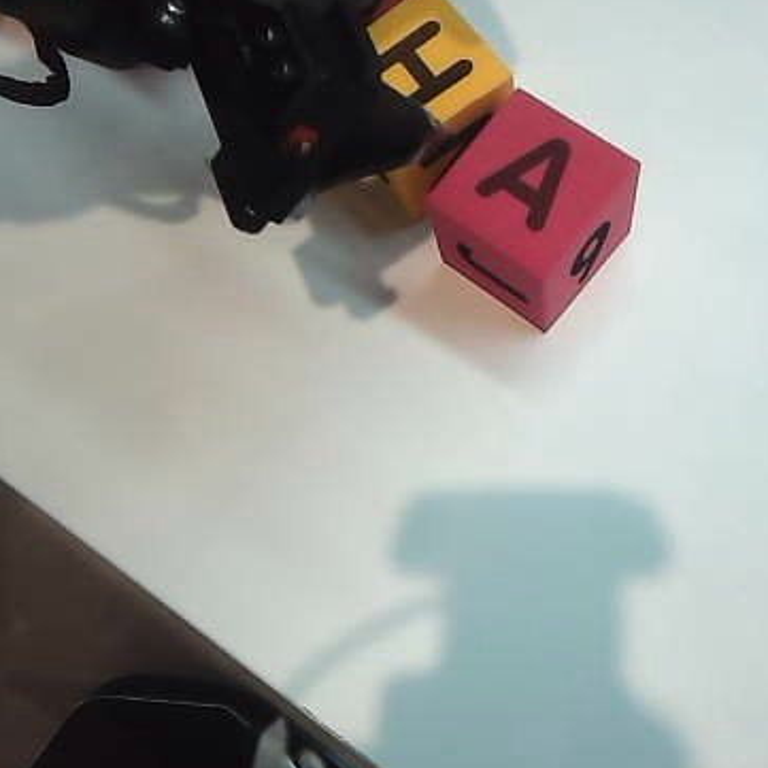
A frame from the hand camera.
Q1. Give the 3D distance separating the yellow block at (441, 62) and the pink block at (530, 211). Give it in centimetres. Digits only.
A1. 6.5

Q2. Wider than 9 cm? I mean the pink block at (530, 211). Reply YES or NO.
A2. NO

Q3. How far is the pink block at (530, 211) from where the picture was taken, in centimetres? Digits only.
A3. 31.3

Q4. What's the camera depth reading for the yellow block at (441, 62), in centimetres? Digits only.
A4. 33.4

